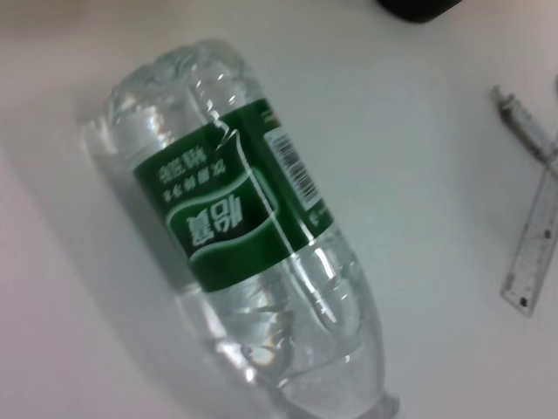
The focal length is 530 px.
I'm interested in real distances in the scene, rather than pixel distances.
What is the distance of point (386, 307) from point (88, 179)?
0.160 m

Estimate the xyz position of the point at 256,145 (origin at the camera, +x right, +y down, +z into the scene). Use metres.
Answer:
(-0.006, -0.023, 0.189)

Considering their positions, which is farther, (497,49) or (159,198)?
(497,49)

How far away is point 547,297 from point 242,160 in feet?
0.843

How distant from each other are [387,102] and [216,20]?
0.362 ft

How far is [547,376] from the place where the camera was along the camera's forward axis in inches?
13.03

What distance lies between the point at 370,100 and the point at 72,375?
0.685 ft

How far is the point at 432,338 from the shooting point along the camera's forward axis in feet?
0.948

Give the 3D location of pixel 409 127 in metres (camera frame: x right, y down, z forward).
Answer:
(0.081, -0.050, 0.316)

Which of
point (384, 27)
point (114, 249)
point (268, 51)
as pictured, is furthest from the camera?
point (384, 27)

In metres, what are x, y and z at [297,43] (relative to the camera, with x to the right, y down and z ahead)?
(0.013, -0.090, 0.286)

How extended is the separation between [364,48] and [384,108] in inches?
1.46

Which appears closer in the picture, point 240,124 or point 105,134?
point 240,124

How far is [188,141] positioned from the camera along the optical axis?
0.188 metres

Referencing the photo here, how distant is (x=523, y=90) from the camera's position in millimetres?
384

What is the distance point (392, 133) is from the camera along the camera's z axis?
0.307m

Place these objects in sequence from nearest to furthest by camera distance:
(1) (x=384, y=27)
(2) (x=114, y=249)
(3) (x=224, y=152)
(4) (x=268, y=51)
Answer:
(3) (x=224, y=152), (2) (x=114, y=249), (4) (x=268, y=51), (1) (x=384, y=27)

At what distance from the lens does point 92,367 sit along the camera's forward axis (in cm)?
20.0

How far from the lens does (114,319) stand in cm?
20.8

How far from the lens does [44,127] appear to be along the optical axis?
0.209m

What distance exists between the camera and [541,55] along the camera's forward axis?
406 millimetres

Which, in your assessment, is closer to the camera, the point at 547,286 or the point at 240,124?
the point at 240,124

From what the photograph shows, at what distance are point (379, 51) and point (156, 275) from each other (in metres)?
0.191
